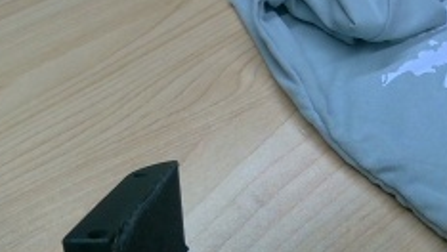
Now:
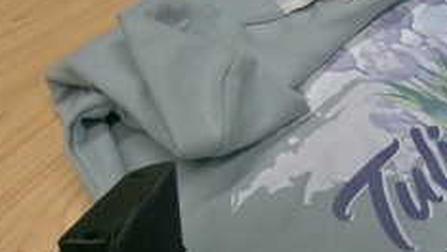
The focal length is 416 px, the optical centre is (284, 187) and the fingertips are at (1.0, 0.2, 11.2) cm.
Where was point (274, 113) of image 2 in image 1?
[421, 16]
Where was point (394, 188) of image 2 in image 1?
out of view
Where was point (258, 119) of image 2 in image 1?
[409, 18]
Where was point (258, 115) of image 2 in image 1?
[409, 15]
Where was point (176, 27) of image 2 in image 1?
out of view
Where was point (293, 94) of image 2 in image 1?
[438, 4]
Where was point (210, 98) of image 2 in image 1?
out of view
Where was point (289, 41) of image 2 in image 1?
out of view
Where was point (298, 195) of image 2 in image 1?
[439, 80]
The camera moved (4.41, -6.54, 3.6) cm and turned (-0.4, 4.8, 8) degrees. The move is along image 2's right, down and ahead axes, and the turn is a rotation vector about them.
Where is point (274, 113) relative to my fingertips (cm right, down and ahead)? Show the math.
In image 1: (421, 16)
Lens distortion: small
With the camera's turn undone = (421, 16) rotated by (0.4, -4.8, -8) degrees = (359, 2)
Disparity in y = 2 - 113 = -111 px
Pixels from centre = 2 - 187 = -185 px
Depth = (focal length * move down - pixels from centre * move ahead) / disparity = (416 * (-6.54) - (-185) * 3.6) / (-111) = (-2720.64 - (-666)) / (-111) = -2054.64 / (-111) = 18.5 cm
Right of the camera = (x - centre x) * depth / focal length = (274 - 284) * 18.5 / 416 = -0.4 cm
Down from the camera = (y - centre y) * depth / focal length = (113 - 187) * 18.5 / 416 = -3.3 cm
Offset = (right, down, depth) - fingertips = (-0.4, -3.3, 18.5) - (1.0, 0.2, 11.2) = (-1.4, -3.5, 7.3) cm
If I closed now, would that point be between the fingertips? no
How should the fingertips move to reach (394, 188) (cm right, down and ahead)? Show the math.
In image 1: out of view, so can't triangulate
Estimated depth: about 17.1 cm
Right of the camera = (x - centre x) * depth / focal length = (394 - 284) * 17.1 / 416 = 4.5 cm
Down from the camera = (y - centre y) * depth / focal length = (188 - 187) * 17.1 / 416 = 0.0 cm
Offset = (right, down, depth) - fingertips = (4.5, 0.0, 17.1) - (1.0, 0.2, 11.2) = (3.5, -0.2, 5.9) cm
If I closed now, would that point be between the fingertips? no
